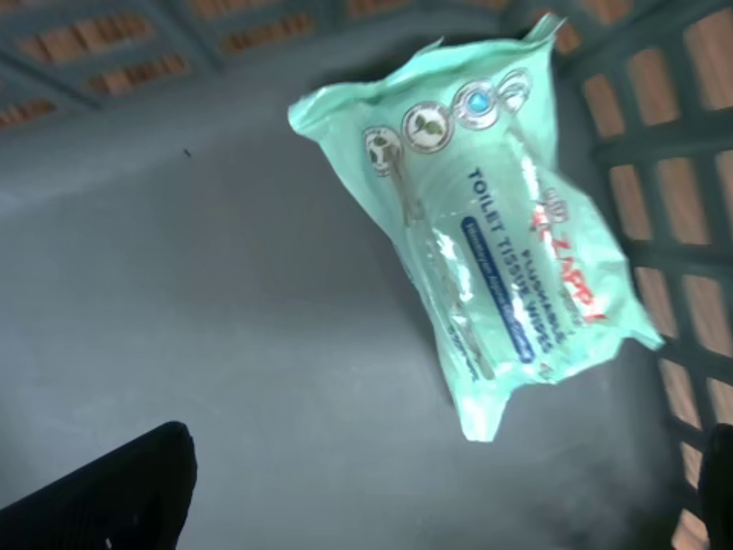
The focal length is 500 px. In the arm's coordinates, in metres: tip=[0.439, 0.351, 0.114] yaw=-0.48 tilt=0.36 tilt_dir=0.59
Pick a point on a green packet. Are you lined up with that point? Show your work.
Green packet: pixel (435, 136)
Spot straight below the gripper: (394, 335)
Error right in the picture ~ 0.008 m
Error up in the picture ~ 0.066 m
Picture right, in the arm's axes = (cos(yaw), sin(yaw)) = (cos(-0.48), sin(-0.48)) = (0.887, -0.462)
Picture up, in the arm's axes = (-sin(yaw), cos(yaw)) = (0.462, 0.887)
Move = error right * picture right + error up * picture up = 0.008 * (0.887, -0.462) + 0.066 * (0.462, 0.887) = (0.038, 0.055) m
Target = tip + move = (0.439, 0.351) + (0.038, 0.055) = (0.477, 0.406) m
Length of the move = sqrt(0.038**2 + 0.055**2) = 0.067 m
Lined up (within 0.02 m)? 0.067 >= 0.02, so no
